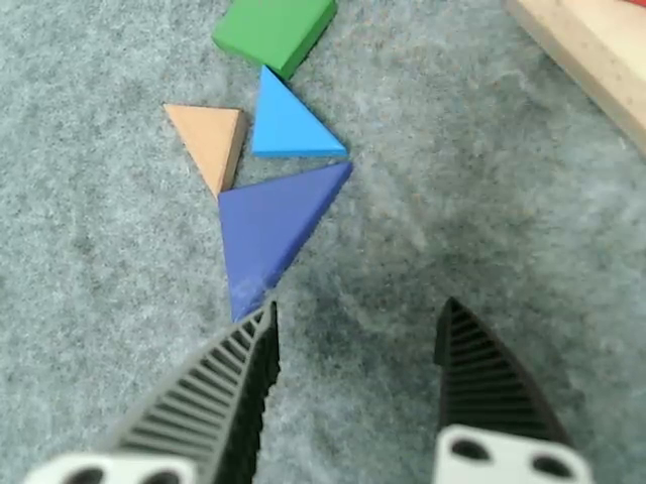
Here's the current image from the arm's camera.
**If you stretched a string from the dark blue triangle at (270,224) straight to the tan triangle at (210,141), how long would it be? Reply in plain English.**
Roughly 3.7 centimeters in a straight line.

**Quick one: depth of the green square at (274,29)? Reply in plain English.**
Somewhere near 15.4 centimeters.

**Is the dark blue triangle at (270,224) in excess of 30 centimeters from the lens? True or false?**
false

